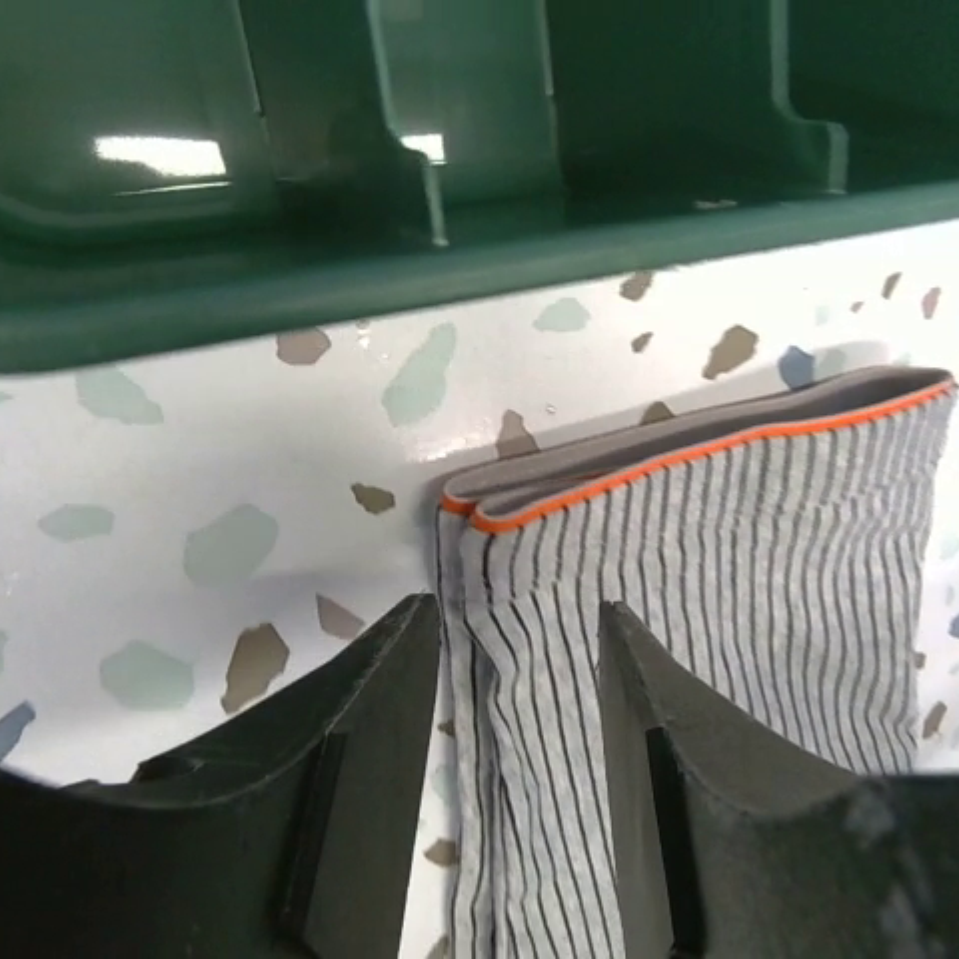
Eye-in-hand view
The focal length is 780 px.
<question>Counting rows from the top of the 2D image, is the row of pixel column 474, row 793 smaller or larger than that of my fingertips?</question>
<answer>The row number is larger for pixel column 474, row 793.</answer>
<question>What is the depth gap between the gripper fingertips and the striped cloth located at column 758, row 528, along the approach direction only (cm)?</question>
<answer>Only counting the approach direction, the striped cloth is forward of the fingertip plane by 5.2 cm.</answer>
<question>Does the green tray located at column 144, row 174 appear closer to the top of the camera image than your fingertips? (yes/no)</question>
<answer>Yes.</answer>
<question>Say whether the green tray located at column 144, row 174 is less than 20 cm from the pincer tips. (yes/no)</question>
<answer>Yes</answer>
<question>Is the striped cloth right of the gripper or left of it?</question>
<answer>Compared with the jaws, the striped cloth is off to the right.</answer>
